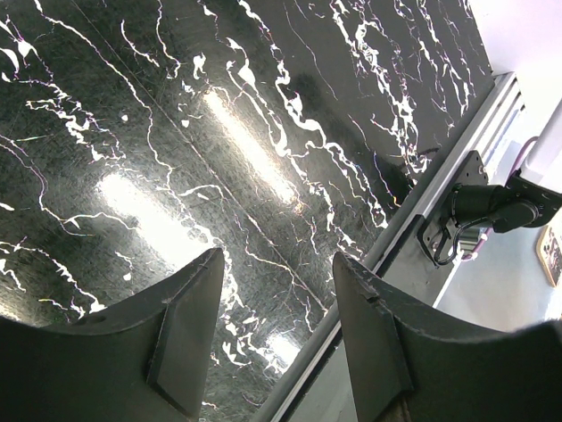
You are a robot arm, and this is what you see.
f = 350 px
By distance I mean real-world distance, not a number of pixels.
- pixel (104, 335) ↔ pixel (466, 235) distance: 24 inches
- nearer of pixel (233, 237) and pixel (166, 290): pixel (166, 290)
- range pixel (166, 290) to pixel (34, 156): 8 inches
- lens-to-pixel (279, 128) distance: 14 inches
- nearest pick (pixel (104, 335), pixel (466, 235)): pixel (104, 335)
- pixel (233, 237) to pixel (460, 162) straight line: 16 inches
